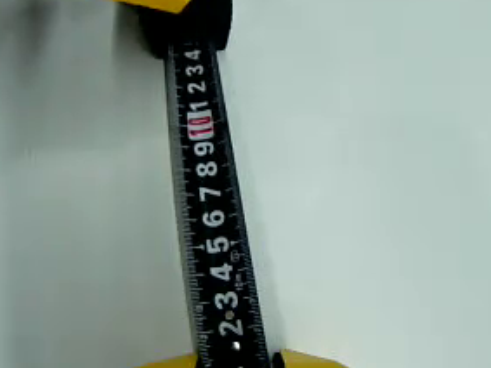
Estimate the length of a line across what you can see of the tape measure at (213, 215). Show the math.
Actual span ≈ 2.2 cm
Edges: (179, 222), (242, 211)
Apparent span = √((242 − 179)² + (222 − 211)²) = 64 px
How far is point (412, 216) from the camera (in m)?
0.144
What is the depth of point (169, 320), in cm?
13.0
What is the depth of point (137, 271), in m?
0.137
